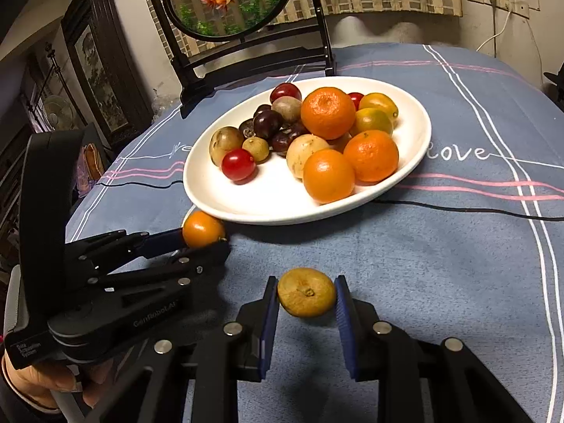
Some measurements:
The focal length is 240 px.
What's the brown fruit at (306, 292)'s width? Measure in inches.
Edge to edge, the brown fruit at (306, 292) spans 1.0 in.

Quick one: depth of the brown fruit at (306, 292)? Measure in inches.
The z-distance from the camera to the brown fruit at (306, 292) is 4.0 in.

